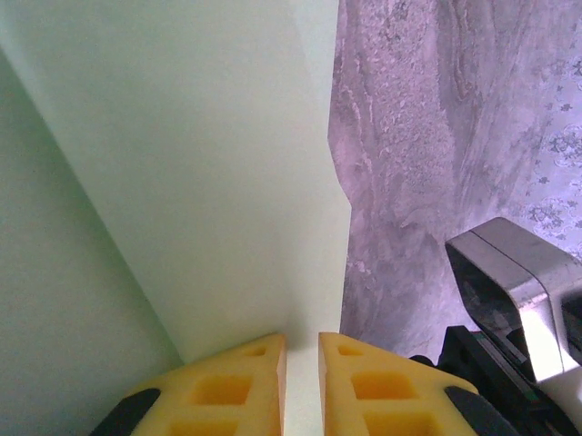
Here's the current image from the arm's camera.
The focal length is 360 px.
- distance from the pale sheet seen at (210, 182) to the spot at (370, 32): 6.7 cm
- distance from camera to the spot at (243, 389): 7.1 cm
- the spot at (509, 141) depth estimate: 31.1 cm
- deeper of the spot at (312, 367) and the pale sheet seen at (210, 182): the spot at (312, 367)
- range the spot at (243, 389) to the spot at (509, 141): 32.8 cm
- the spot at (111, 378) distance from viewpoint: 6.6 cm
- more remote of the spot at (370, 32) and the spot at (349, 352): the spot at (370, 32)
